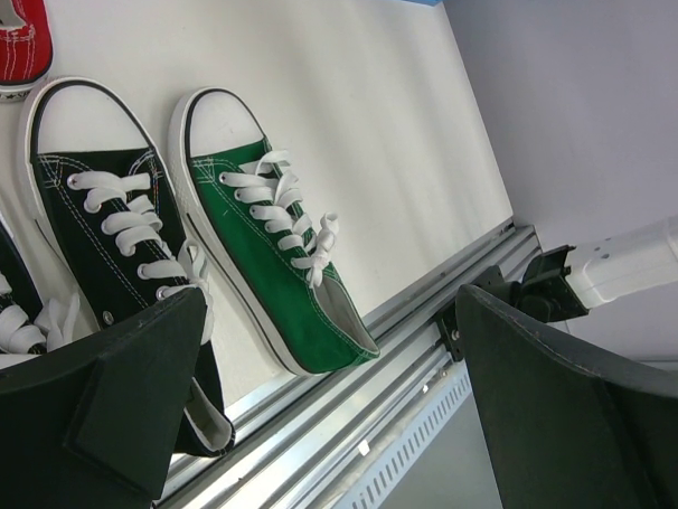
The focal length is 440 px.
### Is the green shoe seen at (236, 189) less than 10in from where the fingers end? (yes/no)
yes

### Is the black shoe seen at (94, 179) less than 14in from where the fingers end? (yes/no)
yes

